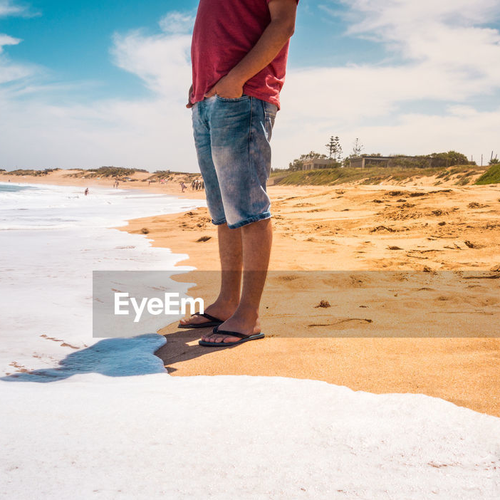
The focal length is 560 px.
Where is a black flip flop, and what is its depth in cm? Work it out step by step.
Position in the image: (234, 335)
Edges: (197, 342), (263, 335)
Apparent size = sqrt((263 - 197)**2 + (342 - 335)**2) = 66 px
True size ~ 26.0 cm
Distance from the camera = focal length * true size / apparent size = 560 * 26.0 / 66 = 220.6 cm
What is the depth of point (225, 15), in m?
2.197
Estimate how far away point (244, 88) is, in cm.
218.9
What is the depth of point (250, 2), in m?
2.194
